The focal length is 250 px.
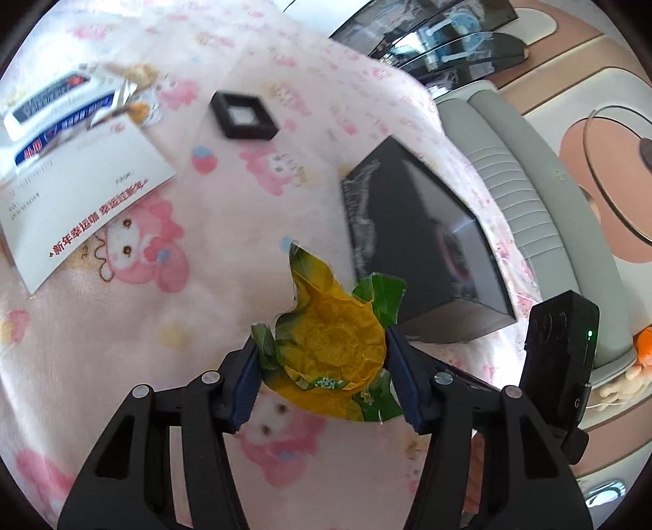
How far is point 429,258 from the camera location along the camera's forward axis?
21.2 centimetres

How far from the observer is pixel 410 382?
7.4cm

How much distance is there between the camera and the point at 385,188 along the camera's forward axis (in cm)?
28.1

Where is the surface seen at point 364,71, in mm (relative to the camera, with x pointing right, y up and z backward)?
(169, 819, -816)

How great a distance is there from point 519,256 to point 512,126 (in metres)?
0.721

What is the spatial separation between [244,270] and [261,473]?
0.143 meters

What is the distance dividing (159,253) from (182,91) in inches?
8.02

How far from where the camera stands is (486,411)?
5.6 cm

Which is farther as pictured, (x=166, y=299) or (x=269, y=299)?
(x=269, y=299)

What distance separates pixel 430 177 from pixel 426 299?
0.253 meters

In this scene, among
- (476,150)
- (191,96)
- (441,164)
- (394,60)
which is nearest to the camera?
(191,96)

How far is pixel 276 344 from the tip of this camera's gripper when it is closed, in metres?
0.036

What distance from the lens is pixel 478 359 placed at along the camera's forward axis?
0.382 meters

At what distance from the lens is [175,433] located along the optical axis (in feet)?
0.306

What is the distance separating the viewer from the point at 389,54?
4.507 feet

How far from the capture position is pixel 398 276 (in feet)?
0.774

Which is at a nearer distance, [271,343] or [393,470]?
[271,343]

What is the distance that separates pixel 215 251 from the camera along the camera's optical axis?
6.54 inches

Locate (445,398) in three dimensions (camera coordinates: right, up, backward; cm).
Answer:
(3.8, -4.1, -6.3)

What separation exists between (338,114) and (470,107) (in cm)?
111.7

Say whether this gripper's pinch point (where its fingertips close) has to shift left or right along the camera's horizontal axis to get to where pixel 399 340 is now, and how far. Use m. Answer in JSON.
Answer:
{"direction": "right", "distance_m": 0.031}

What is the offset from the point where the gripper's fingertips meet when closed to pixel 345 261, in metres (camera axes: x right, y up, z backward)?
(0.023, 0.039, -0.138)

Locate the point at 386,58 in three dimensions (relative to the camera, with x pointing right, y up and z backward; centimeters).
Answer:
(48.4, 160.5, -140.5)

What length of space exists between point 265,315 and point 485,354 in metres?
0.436

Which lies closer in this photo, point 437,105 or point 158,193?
point 158,193

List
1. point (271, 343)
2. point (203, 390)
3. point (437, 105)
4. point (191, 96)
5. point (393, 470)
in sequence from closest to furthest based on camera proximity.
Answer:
1. point (203, 390)
2. point (271, 343)
3. point (393, 470)
4. point (191, 96)
5. point (437, 105)

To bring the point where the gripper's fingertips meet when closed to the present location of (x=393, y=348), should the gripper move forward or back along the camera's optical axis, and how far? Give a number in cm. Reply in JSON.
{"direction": "back", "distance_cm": 3.7}
